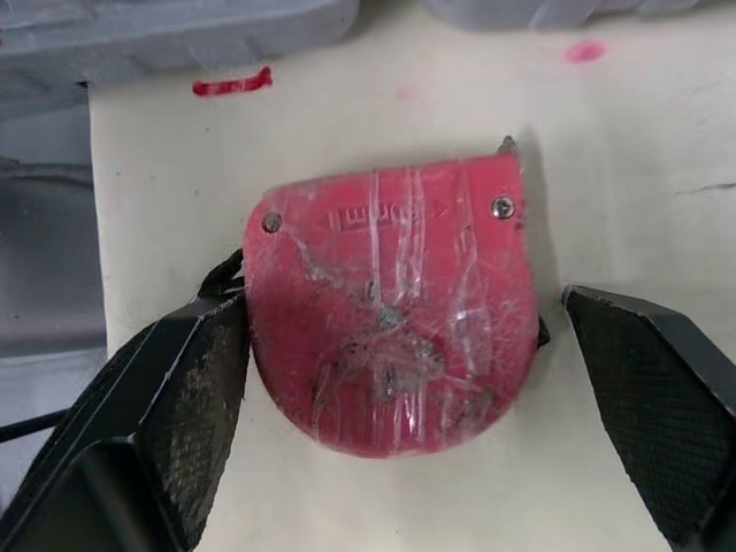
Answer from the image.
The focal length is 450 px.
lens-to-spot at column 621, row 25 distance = 0.105 m.
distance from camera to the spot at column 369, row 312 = 0.086 m.
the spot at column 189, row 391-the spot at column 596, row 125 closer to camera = The spot at column 189, row 391.
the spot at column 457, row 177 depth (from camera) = 0.087 m.
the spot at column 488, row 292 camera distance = 0.085 m.
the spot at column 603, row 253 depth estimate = 0.104 m.
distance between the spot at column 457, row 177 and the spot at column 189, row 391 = 0.060 m.
